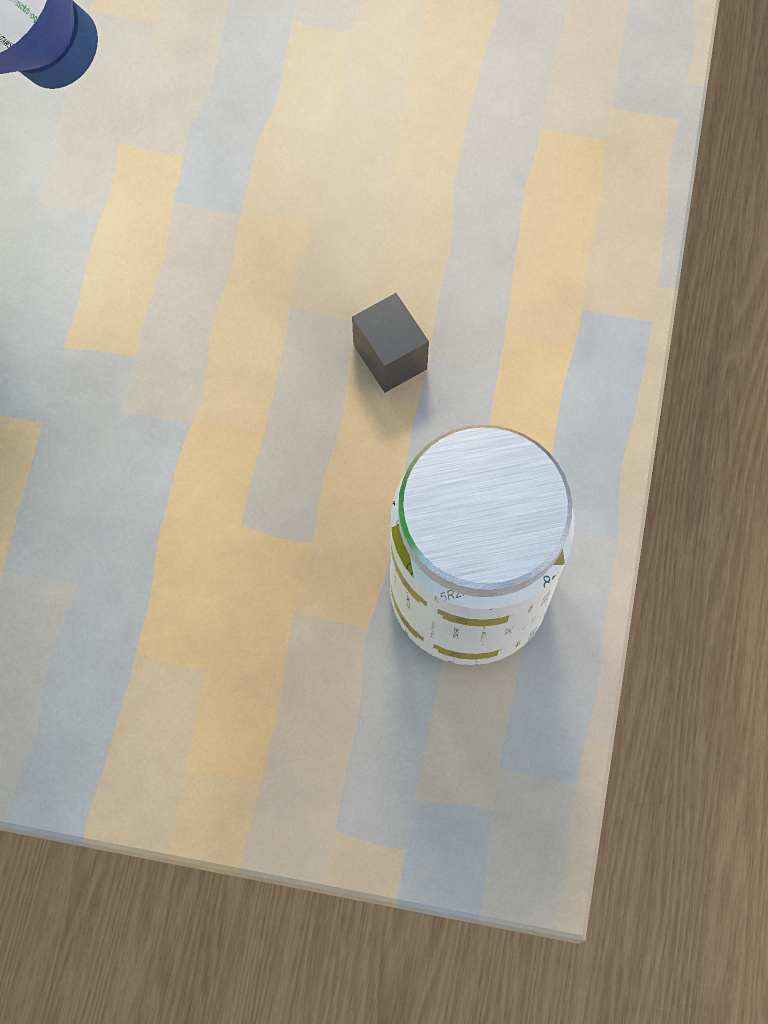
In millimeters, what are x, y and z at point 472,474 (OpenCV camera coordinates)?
(35, -15, 588)

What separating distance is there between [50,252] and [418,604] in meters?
0.283

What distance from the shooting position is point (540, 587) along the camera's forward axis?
59.3 cm

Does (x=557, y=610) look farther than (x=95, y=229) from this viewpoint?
No

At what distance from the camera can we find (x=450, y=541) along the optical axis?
1.901 feet

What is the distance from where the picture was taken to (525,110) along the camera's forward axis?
785 millimetres

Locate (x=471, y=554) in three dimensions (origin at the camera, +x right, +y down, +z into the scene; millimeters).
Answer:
(34, 16, 578)

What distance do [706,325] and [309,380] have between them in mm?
792

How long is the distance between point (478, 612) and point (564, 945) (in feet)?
2.444

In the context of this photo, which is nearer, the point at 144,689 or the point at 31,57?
the point at 31,57

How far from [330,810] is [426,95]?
0.372 meters

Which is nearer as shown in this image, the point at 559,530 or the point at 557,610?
the point at 559,530

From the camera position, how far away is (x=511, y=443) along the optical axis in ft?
1.943

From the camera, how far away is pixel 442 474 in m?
0.588

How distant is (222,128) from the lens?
2.564 ft

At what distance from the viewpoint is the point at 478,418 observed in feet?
2.394

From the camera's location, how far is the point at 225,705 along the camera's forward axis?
0.685m
